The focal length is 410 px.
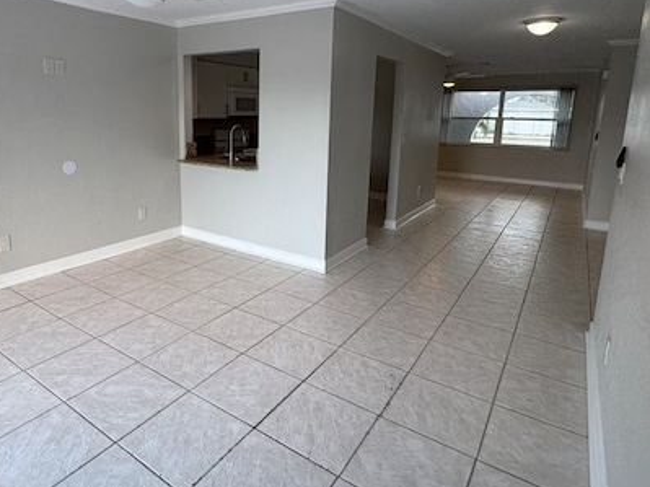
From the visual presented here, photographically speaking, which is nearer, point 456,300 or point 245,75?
point 456,300

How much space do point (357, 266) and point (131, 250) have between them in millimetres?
2257

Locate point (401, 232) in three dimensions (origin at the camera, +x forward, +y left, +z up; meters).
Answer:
(5.13, -0.87, 0.19)

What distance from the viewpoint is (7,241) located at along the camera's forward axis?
9.84ft

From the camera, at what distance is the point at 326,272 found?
12.4 feet

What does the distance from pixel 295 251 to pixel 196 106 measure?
6.62 feet

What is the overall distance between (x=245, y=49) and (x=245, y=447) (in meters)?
3.19

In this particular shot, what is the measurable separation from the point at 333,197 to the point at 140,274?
1812mm

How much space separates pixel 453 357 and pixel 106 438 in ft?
6.18

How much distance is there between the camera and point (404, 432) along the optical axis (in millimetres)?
2052

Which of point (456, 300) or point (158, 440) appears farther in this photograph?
point (456, 300)

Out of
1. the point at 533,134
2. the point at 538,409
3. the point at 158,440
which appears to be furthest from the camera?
the point at 533,134

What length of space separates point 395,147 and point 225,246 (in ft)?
7.63

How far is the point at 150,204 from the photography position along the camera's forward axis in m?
4.12

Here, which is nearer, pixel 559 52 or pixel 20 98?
pixel 20 98

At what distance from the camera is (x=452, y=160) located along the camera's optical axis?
30.6 feet

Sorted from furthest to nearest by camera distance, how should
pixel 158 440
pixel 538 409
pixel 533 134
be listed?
pixel 533 134
pixel 538 409
pixel 158 440

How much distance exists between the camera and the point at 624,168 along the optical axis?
8.14ft

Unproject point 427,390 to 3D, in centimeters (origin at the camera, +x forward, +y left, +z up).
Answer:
(234, -50, -72)

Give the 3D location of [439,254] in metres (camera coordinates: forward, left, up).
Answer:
(4.40, -1.11, -0.07)

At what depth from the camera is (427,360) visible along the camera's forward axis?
2594 millimetres

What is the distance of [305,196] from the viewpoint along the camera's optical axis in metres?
3.64

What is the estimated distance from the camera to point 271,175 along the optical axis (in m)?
3.79
